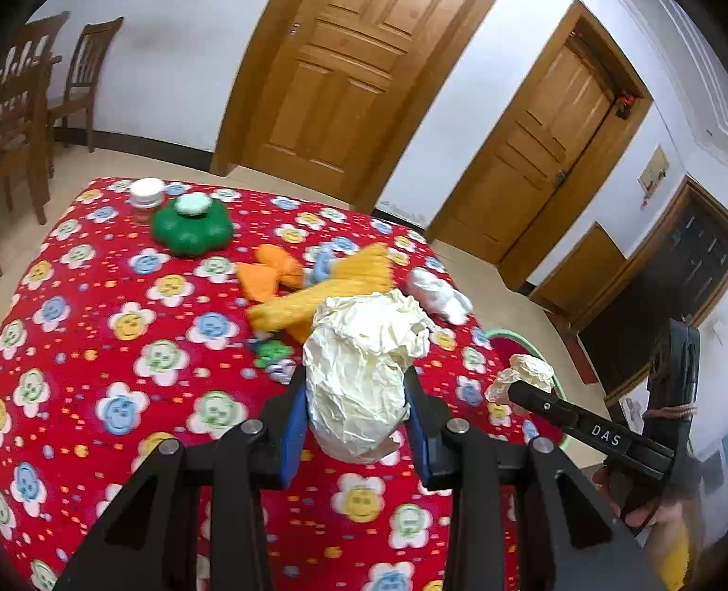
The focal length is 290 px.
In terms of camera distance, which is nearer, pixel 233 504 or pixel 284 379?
pixel 233 504

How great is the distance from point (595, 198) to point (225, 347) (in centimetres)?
230.6

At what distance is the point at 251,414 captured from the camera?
179mm

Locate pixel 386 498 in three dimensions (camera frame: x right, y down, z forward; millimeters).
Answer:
(17, 146, 170)

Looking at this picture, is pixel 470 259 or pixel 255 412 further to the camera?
pixel 470 259

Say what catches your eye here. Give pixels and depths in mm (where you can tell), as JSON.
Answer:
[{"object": "red smiley tablecloth", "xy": [105, 354]}, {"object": "white-lidded jar", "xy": [147, 199], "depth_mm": 227}, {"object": "green flower-shaped container", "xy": [191, 228], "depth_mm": 246}]

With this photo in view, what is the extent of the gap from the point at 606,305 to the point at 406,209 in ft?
7.06

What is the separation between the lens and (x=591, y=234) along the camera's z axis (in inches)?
65.63

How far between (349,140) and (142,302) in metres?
1.61

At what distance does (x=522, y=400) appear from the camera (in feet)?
0.61

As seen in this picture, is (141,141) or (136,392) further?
(141,141)

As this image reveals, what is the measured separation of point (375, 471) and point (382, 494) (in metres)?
0.02

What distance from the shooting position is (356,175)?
1.67 metres

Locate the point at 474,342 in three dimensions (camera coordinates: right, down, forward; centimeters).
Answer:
(14.3, 6.1, 35.0)

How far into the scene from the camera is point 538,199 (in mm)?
1819

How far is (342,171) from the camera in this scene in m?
1.66

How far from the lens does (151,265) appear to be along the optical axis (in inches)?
8.66

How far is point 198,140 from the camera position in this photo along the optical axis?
4.116 ft
